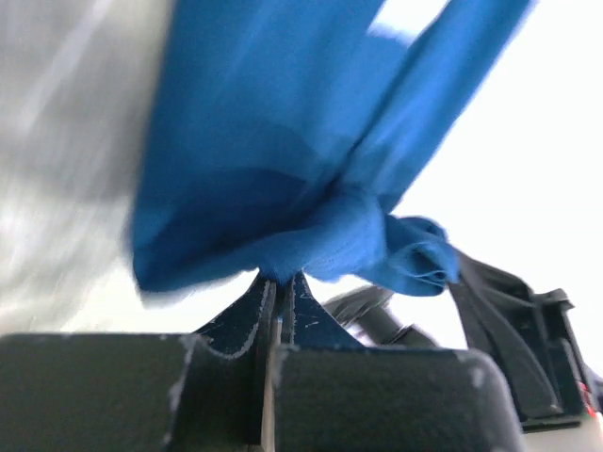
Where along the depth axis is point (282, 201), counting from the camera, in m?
0.215 meters
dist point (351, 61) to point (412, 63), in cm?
5.3 centimeters
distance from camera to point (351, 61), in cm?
17.4 centimeters
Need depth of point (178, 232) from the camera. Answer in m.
0.183 meters
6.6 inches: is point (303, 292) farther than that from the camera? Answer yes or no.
no
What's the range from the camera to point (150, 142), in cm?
13.9 centimeters
